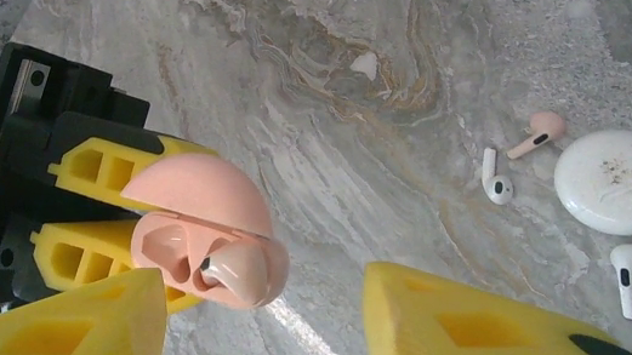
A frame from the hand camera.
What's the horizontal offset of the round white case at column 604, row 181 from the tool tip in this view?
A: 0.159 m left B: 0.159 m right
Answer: B
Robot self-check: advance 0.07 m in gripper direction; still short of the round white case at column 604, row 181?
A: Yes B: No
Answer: A
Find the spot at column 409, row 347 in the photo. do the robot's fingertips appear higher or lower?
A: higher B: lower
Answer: A
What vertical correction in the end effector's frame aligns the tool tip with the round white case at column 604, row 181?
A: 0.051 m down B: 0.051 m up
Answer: A
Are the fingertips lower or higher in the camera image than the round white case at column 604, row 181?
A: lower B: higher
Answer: A
